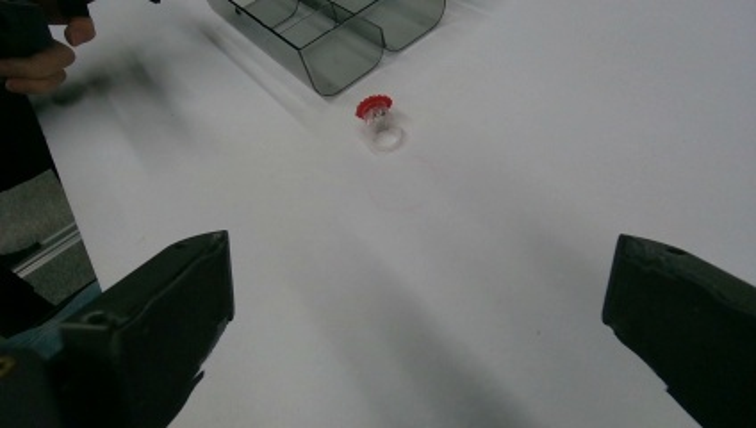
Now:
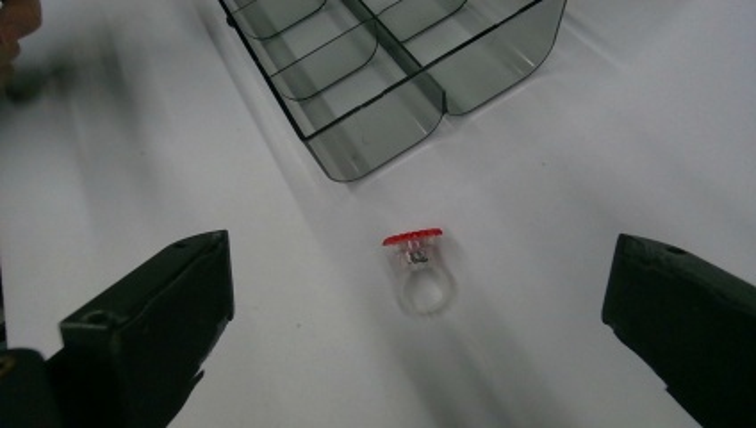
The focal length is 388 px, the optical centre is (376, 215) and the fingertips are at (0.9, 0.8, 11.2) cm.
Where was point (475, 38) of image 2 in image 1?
out of view
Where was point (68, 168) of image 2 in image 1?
[115, 133]
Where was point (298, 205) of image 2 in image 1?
[295, 118]
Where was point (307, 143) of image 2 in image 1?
[300, 53]
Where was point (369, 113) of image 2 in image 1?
[335, 39]
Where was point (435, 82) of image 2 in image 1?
[372, 23]
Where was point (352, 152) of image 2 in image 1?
[328, 68]
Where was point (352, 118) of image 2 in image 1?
[326, 39]
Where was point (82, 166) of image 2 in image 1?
[126, 132]
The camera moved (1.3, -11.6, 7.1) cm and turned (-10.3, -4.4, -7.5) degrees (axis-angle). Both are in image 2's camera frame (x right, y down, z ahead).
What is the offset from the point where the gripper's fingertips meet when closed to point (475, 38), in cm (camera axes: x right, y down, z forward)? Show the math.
Same point in image 1: out of view, so can't triangulate
Depth ≈ 14.5 cm
Right of the camera = (x − centre x) × depth ÷ focal length = (475 − 376) × 14.5 ÷ 388 = 3.7 cm
Down from the camera = (y − centre y) × depth ÷ focal length = (38 − 215) × 14.5 ÷ 388 = -6.6 cm
Offset = (right, down, depth) − fingertips = (3.7, -6.6, 14.5) − (0.9, 0.8, 11.2) = (2.8, -7.4, 3.3) cm
Between the fingers? no
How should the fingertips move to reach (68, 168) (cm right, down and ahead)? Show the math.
Same point in image 1: (115, 133)
Lens distortion: small
Without the rotation = (115, 133) rotated by (10.3, 4.4, 7.5) degrees = (159, 30)
Parallax in y = 30 − 168 = -138 px
Pixels from centre = 30 − 215 = -185 px
Depth = (focal length × move down − pixels from centre × move ahead) ÷ parallax = (388 × (-11.6) − (-185) × 7.1) ÷ (-138) = (-4500.8 − (-1313.5)) ÷ (-138) = -3187.3 ÷ (-138) = 23.1 cm
Right of the camera ≈ -18.5 cm
Down from the camera ≈ -2.8 cm
Offset = (right, down, depth) − fingertips = (-18.5, -2.8, 23.1) − (0.9, 0.8, 11.2) = (-19.4, -3.6, 11.9) cm
Between the fingers? no
